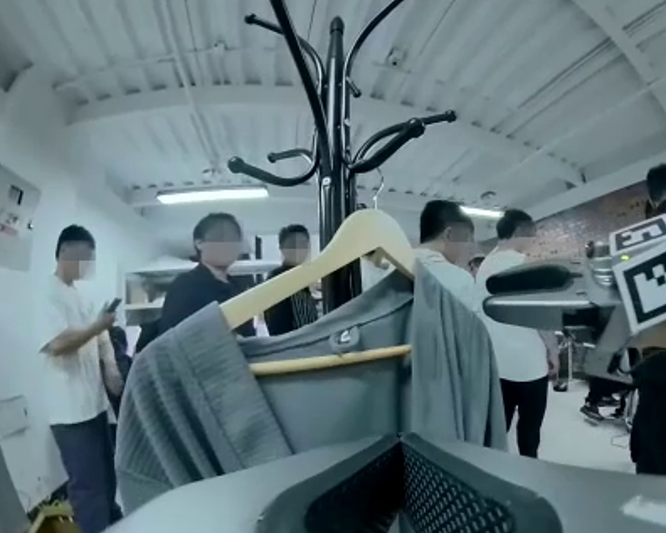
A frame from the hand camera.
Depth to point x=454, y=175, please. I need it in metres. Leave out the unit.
2.72
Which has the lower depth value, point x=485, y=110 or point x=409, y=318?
point x=409, y=318
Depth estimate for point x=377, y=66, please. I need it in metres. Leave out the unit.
1.51
